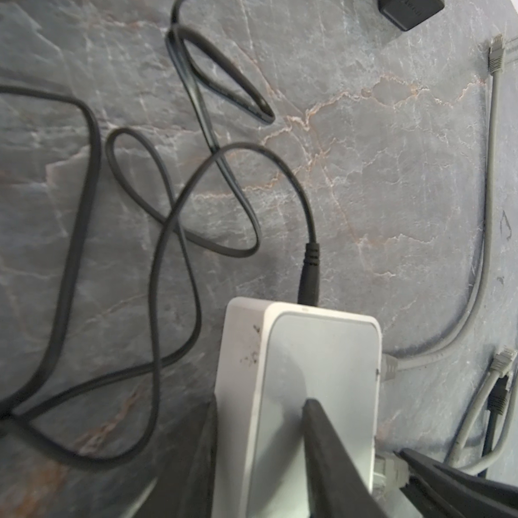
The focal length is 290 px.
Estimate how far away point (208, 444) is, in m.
0.076
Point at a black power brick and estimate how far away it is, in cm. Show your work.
Position in the image: (409, 13)
Edges: (382, 13), (435, 13)
Size in pixels = 435 − 382 = 53 px
Real size ≈ 3.4 cm
Depth = focal length × real size ÷ size in pixels = 290 × 3.4 ÷ 53 = 18.6 cm
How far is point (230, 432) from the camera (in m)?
0.089
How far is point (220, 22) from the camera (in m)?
0.110
